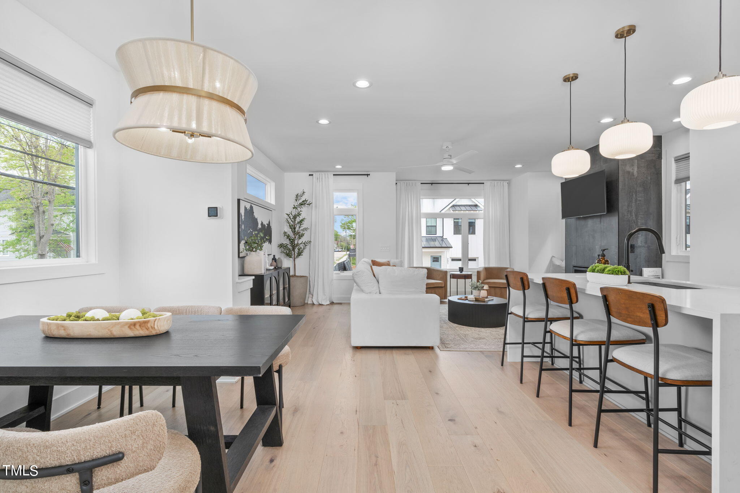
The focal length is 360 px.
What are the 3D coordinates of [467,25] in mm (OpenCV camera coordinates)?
(642, -1455, 2400)

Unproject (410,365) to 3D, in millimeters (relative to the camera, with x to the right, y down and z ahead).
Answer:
(387, 1134, 3463)

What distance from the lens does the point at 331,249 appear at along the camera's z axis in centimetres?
716

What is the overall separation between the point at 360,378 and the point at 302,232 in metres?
4.42

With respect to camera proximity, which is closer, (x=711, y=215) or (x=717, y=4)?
(x=717, y=4)

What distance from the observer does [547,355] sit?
2963 mm

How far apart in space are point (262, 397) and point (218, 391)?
3.95 ft

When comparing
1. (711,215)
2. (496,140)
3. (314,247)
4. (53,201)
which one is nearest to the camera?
(53,201)

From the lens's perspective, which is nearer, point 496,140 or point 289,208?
point 496,140

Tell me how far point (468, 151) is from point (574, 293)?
9.83ft

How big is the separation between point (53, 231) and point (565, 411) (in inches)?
147

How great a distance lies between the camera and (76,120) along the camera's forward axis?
2621 millimetres

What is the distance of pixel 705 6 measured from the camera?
7.23 feet

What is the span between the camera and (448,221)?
8.40m

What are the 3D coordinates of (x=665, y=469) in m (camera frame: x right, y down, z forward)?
(1.48, 1.12, 1.83)

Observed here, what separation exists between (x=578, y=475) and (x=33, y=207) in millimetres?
3552

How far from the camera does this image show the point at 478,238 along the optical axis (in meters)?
8.38

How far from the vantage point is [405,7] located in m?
2.21

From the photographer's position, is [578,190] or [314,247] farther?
[314,247]

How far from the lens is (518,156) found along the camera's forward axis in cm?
593

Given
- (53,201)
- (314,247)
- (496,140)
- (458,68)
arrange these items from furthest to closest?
(314,247) > (496,140) > (458,68) > (53,201)

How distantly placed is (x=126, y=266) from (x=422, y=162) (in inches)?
187

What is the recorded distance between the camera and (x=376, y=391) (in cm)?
284
